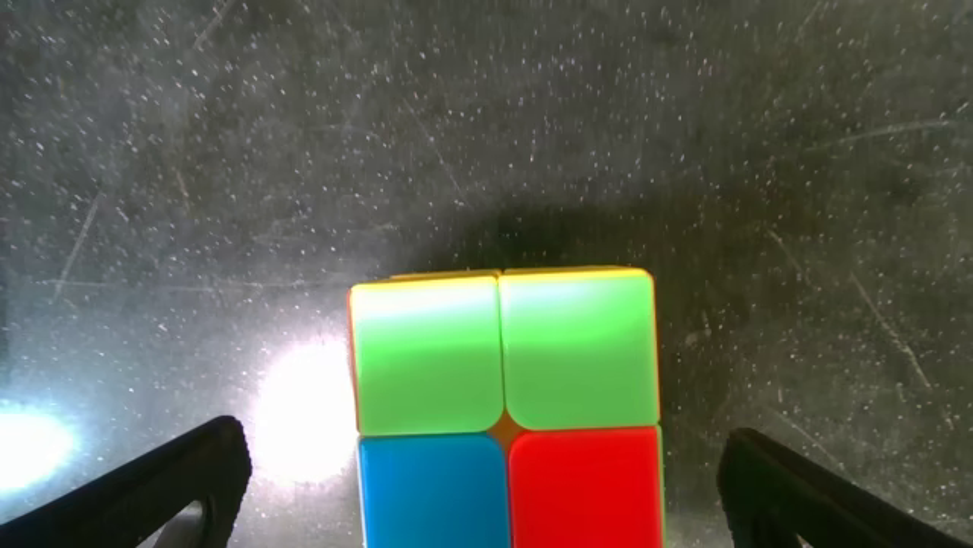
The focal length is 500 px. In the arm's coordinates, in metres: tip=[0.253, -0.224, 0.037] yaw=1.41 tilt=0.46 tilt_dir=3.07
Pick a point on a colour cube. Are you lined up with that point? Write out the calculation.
Colour cube: at (505, 404)
Where the gripper would land: (485, 431)
Error right in the image ≈ 0.004 m
Error up in the image ≈ 0.012 m
Image right, in the arm's axes = (cos(yaw), sin(yaw)) = (cos(1.41), sin(1.41)) = (0.160, 0.987)
Image up, in the arm's axes = (-sin(yaw), cos(yaw)) = (-0.987, 0.160)
Move = error right * image right + error up * image up = 0.004 * (0.160, 0.987) + 0.012 * (-0.987, 0.160) = (-0.011, 0.006) m
Goal = tip + move = (0.253, -0.224) + (-0.011, 0.006) = (0.242, -0.218) m
Distance to move = sqrt((-0.011)^2 + 0.006^2) = 0.013 m
Lined up (within 0.02 m)? 0.013 < 0.02, so yes
